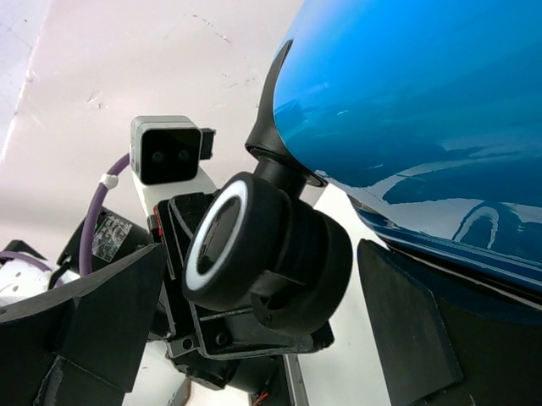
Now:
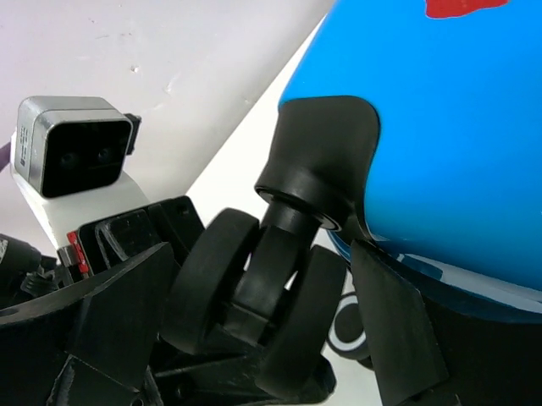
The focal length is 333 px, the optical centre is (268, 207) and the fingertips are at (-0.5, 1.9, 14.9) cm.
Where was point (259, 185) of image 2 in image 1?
[247, 144]
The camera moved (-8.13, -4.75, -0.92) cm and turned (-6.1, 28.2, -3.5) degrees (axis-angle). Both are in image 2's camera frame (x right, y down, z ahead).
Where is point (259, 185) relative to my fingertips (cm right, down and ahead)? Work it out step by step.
Same point in image 1: (247, 144)
Lens distortion: small
Corrected for the turn = (247, 144) rotated by (6.1, -28.2, 3.5) degrees = (64, 84)
Parallax in x = 64 - 259 = -195 px
Pixels from centre = 64 - 268 = -204 px
Depth = (focal length * move right - pixels from centre * move ahead) / parallax = (333 * (-8.13) - (-204) * (-0.92)) / (-195) = (-2707.29 - 187.68) / (-195) = -2894.97 / (-195) = 14.8 cm
Right of the camera = (x - centre x) * depth / focal length = (259 - 268) * 14.8 / 333 = -0.4 cm
Down from the camera = (y - centre y) * depth / focal length = (185 - 207) * 14.8 / 333 = -1.0 cm
From the fingertips = (right, down, depth) - fingertips = (-0.4, -1.0, 14.8) - (-0.5, 1.9, 14.9) = (0.1, -2.9, -0.1) cm
Between the fingers? no
